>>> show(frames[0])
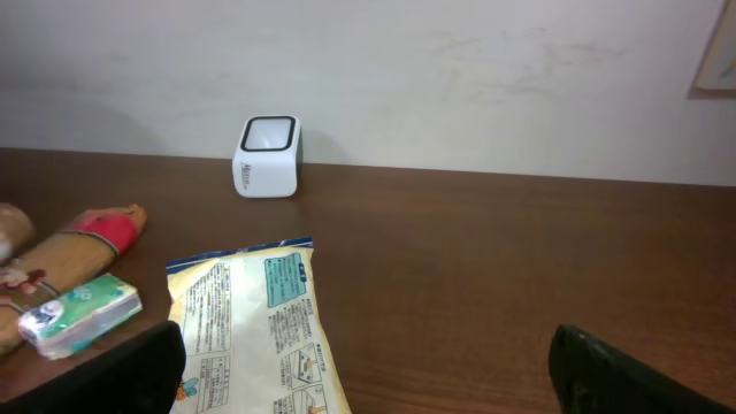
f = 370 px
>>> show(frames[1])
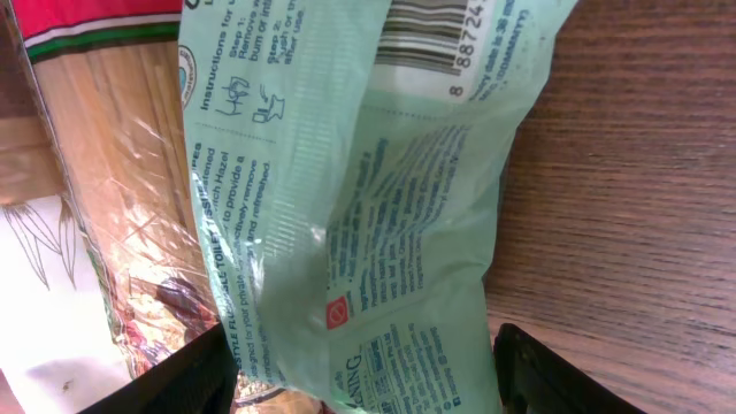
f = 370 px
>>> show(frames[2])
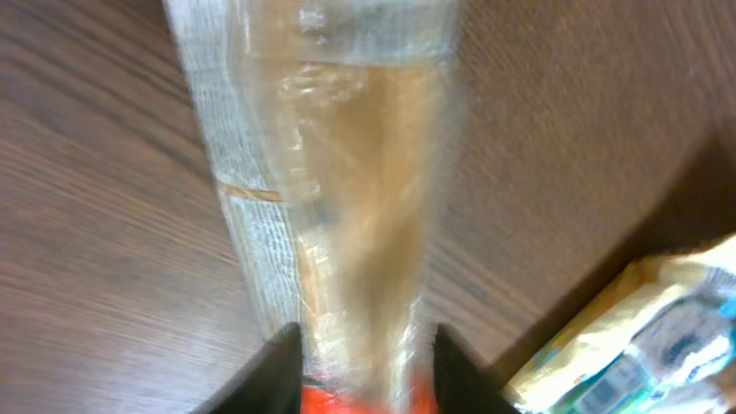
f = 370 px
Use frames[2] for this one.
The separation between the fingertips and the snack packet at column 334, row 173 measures 69 millimeters.
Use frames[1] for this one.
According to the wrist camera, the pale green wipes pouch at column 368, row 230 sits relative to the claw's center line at 37 millimeters up.
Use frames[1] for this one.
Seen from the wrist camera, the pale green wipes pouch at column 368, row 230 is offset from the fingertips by 1 millimeter to the right.
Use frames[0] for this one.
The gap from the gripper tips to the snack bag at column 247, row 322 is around 224 millimeters.
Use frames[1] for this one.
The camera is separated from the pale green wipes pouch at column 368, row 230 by 71 millimeters.
